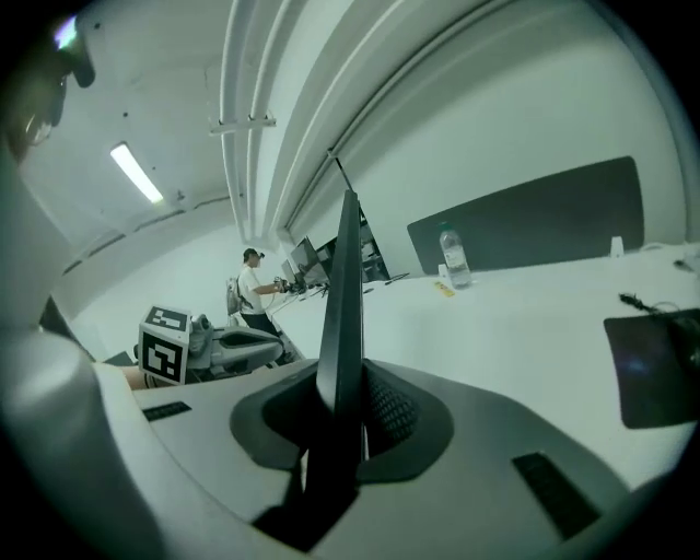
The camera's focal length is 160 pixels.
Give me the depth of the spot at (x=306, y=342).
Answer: Somewhere near 25.1 inches.
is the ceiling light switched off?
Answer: no, it's lit
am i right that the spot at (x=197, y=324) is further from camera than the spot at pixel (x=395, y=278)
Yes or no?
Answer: no
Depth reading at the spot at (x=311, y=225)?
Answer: Depth: 77.2 inches.
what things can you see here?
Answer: a plastic bottle, a long white desk, a dark mouse pad, monitors, a grey divider panel, a person in a cap, a cube with black and white markers, and pipes along the ceiling.
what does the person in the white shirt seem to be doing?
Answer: working with something at the desk
